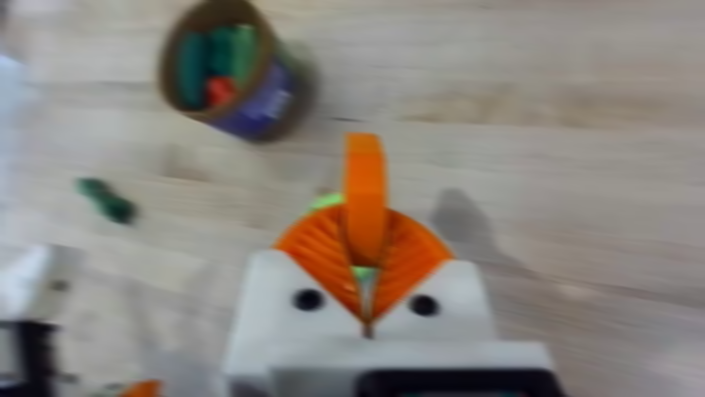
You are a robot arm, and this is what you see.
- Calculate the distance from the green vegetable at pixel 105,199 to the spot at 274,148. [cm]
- approx 24.5 cm
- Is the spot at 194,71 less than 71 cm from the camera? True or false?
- true
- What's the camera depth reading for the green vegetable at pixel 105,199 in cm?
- I'd say 52.4 cm.
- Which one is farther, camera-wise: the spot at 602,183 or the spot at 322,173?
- The spot at 322,173 is the more distant one.
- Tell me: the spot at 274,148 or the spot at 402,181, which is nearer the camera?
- The closer one is the spot at 402,181.
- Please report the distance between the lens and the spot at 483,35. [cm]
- The depth is 41.7 cm.
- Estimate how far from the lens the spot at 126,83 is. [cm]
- Estimated at 59.3 cm.
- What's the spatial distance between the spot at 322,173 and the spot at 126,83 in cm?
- It comes to 36.6 cm.
